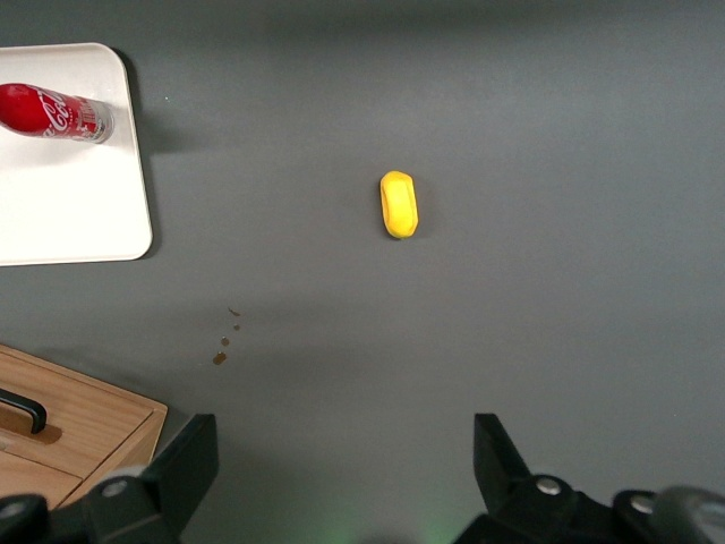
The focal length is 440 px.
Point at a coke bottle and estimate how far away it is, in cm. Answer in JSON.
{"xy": [39, 112], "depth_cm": 43.7}
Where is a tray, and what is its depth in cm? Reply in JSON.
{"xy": [74, 206], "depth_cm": 57.3}
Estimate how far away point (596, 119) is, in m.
0.54
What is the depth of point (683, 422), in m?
0.64
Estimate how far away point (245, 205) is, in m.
0.57
